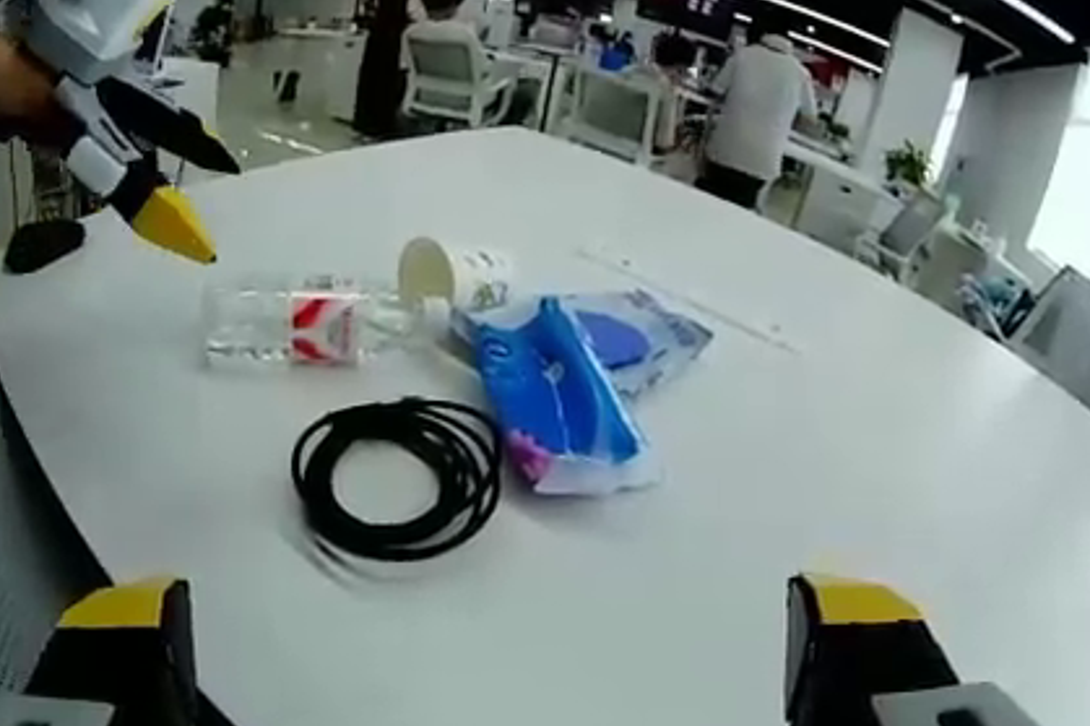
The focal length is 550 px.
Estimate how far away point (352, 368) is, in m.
0.386
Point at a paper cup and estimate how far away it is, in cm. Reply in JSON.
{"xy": [472, 279], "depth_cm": 42.2}
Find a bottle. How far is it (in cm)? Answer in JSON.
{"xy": [334, 321], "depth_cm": 36.3}
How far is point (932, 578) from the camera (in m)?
0.279
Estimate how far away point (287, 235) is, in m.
0.549
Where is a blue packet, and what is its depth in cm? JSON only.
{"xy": [571, 435], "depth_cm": 31.8}
